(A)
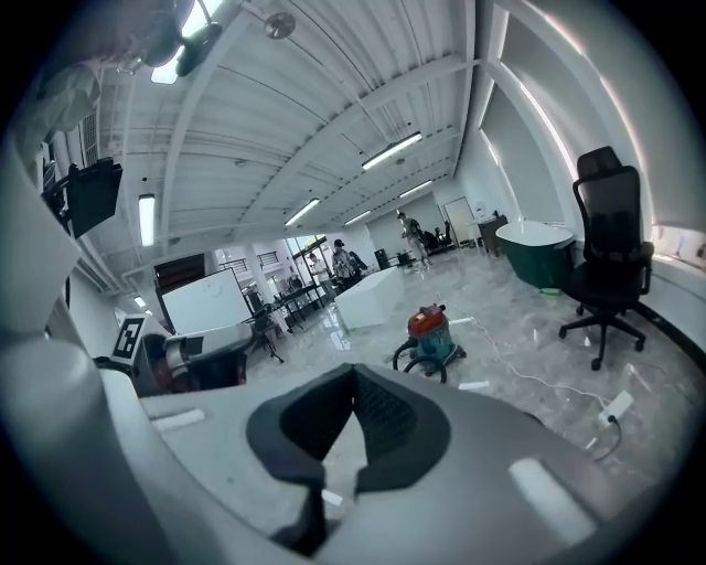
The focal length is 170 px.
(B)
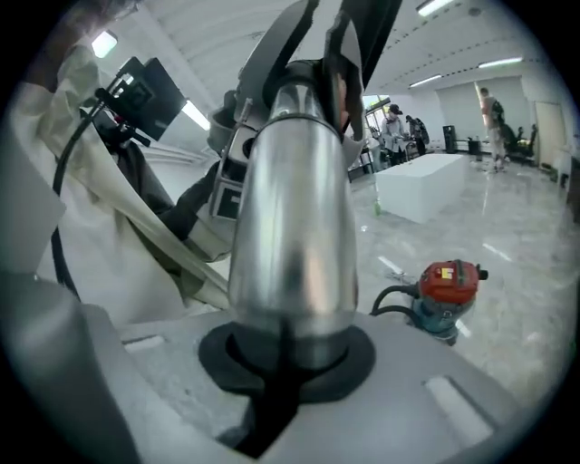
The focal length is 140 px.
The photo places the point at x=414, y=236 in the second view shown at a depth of 47.0 inches.
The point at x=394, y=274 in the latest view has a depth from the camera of 38.4 inches.
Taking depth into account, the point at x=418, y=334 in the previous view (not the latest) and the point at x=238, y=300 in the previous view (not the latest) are 105.0 inches apart.
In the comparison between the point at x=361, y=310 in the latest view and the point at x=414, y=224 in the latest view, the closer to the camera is the point at x=361, y=310 in the latest view.
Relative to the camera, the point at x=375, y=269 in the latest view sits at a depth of 44.1 inches.
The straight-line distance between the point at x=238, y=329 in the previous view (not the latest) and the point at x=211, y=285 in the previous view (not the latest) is 113.1 inches.
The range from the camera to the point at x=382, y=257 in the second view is 46.9 inches.
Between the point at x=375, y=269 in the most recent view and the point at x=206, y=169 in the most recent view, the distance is 220.9 inches.
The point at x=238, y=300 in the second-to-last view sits 94.0 inches from the camera.
